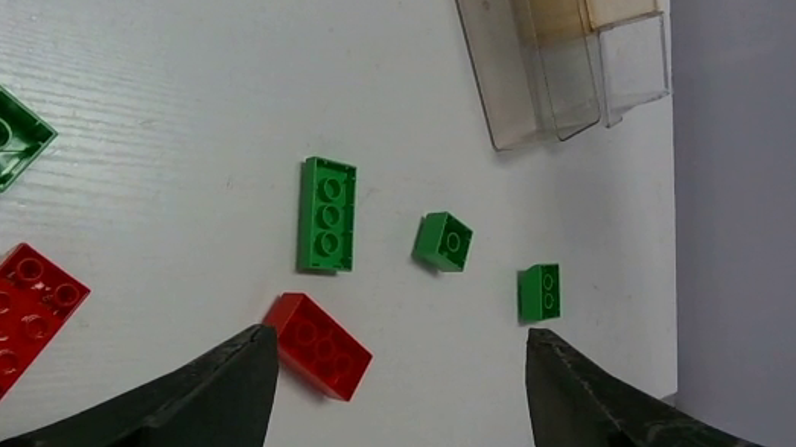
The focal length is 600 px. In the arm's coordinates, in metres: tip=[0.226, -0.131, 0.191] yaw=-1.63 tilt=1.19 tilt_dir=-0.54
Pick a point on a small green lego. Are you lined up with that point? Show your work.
Small green lego: pixel (443, 237)
Where the gripper would land if it went straight down: (105, 331)
Gap right in the picture ~ 0.209 m
Gap up in the picture ~ 0.062 m
Picture right, in the arm's axes = (cos(yaw), sin(yaw)) = (cos(-1.63), sin(-1.63)) = (-0.059, -0.998)
Picture up, in the arm's axes = (-sin(yaw), cos(yaw)) = (0.998, -0.059)
Move = gap right * picture right + gap up * picture up = 0.209 * (-0.059, -0.998) + 0.062 * (0.998, -0.059) = (0.050, -0.212) m
Goal = tip + move = (0.226, -0.131) + (0.050, -0.212) = (0.276, -0.343) m
Distance to move = sqrt(0.050**2 + (-0.212)**2) = 0.218 m
Lined up (within 0.02 m)? 0.218 >= 0.02, so no
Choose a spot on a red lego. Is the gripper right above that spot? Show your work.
Red lego: pixel (318, 350)
Where the gripper would land if it went straight down: (105, 331)
Gap right in the picture ~ 0.104 m
Gap up in the picture ~ -0.011 m
Picture right, in the arm's axes = (cos(yaw), sin(yaw)) = (cos(-1.63), sin(-1.63)) = (-0.059, -0.998)
Picture up, in the arm's axes = (-sin(yaw), cos(yaw)) = (0.998, -0.059)
Move = gap right * picture right + gap up * picture up = 0.104 * (-0.059, -0.998) + (-0.011) * (0.998, -0.059) = (-0.017, -0.103) m
Goal = tip + move = (0.226, -0.131) + (-0.017, -0.103) = (0.209, -0.234) m
Distance to move = sqrt((-0.017)**2 + (-0.103)**2) = 0.104 m
Lined up (within 0.02 m)? 0.104 >= 0.02, so no
